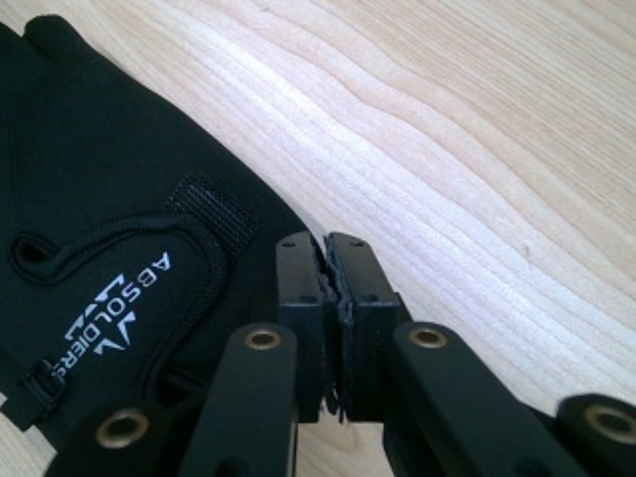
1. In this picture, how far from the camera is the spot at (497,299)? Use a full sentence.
The camera is separated from the spot at (497,299) by 17.7 cm.
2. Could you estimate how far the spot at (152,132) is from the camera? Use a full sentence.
From the lens, the spot at (152,132) is about 16.8 cm away.
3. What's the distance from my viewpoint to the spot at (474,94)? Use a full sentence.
Measured from the camera, the spot at (474,94) is 20.5 cm away.
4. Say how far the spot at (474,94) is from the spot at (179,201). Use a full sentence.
distance from the spot at (474,94) to the spot at (179,201) is roughly 14.2 cm
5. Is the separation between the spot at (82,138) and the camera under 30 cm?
Yes
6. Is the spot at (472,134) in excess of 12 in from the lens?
No
